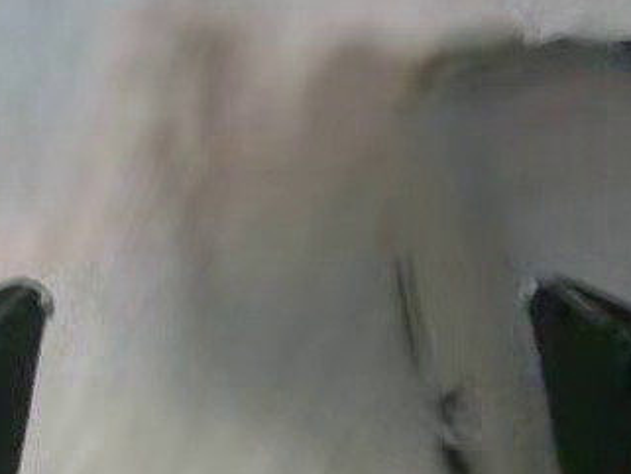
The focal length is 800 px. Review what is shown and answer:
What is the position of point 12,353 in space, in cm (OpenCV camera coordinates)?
(-3.6, 1.4, 9.2)

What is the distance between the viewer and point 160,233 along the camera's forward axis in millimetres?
512

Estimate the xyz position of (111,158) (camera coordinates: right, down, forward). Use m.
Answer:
(-0.134, -0.051, 0.513)

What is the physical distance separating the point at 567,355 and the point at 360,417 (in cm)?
41.3

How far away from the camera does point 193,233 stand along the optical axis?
0.510m

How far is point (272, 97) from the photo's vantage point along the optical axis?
502mm

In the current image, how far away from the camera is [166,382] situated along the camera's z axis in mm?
517

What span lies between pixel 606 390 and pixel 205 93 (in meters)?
0.438

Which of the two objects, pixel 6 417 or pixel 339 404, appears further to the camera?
pixel 339 404

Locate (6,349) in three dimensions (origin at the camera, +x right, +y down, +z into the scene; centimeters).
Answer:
(-3.6, 1.3, 9.0)

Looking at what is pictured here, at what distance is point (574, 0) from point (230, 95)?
8.29 inches

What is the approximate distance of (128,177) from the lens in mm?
513

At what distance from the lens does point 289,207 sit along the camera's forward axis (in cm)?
50.4

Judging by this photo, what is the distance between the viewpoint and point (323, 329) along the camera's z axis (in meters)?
0.506

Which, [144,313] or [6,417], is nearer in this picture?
[6,417]

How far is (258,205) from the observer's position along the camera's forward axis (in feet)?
1.661

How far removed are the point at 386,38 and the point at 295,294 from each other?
6.56 inches

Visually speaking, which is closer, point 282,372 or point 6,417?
point 6,417

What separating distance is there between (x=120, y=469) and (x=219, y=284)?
0.144 m

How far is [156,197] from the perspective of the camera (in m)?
0.511

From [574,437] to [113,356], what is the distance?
1.484ft
